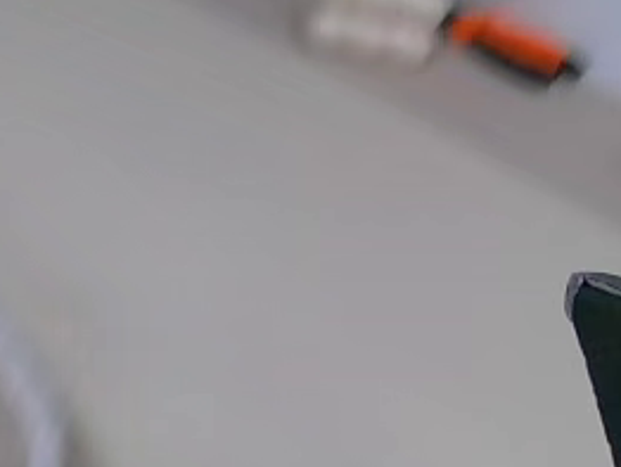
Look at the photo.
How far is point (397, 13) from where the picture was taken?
Depth: 0.605 meters.
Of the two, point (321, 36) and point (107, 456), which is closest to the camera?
I'd say point (107, 456).
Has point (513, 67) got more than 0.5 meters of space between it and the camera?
yes
